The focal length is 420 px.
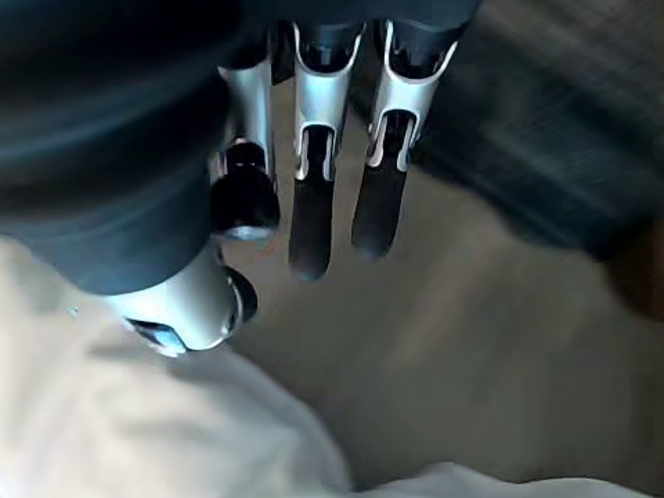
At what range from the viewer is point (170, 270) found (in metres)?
0.075

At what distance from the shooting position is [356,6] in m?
0.073

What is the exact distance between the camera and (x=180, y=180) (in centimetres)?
6.3

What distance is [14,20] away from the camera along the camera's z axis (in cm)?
4.0

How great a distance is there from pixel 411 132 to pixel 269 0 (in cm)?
7.1

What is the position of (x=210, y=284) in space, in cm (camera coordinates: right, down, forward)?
(-2.6, 0.7, 8.6)

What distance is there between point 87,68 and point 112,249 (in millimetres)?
29

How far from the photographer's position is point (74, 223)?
57mm

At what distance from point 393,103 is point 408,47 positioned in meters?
0.018

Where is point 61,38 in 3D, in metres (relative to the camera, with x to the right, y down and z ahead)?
(-0.029, -0.023, 0.043)

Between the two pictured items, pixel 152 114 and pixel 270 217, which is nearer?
pixel 152 114

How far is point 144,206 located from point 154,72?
0.020m

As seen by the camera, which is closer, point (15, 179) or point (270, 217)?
point (15, 179)

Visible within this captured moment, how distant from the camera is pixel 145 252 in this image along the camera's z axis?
0.068 meters

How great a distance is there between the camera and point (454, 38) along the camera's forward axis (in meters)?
0.102

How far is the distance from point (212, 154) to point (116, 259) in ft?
0.078

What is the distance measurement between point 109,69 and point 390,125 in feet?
0.301

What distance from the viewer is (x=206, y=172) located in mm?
69

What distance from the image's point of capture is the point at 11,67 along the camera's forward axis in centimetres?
4.2

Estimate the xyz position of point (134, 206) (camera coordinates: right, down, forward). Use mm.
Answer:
(-29, -6, 59)
